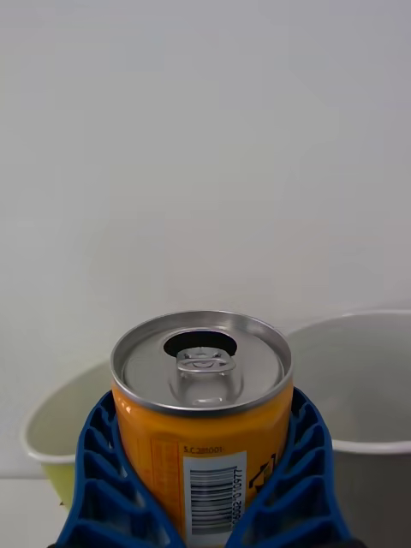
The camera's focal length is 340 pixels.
estimated depth of the gray bin at (x=360, y=385) - 36.7 centimetres
estimated depth of point (x=336, y=421) - 37.5 centimetres
point (x=38, y=346) or point (x=116, y=104) nearer camera - point (x=116, y=104)
camera range to point (x=136, y=25) - 33.9 centimetres
the gray bin at (x=360, y=385)–point (x=38, y=241) distance - 42.2 centimetres
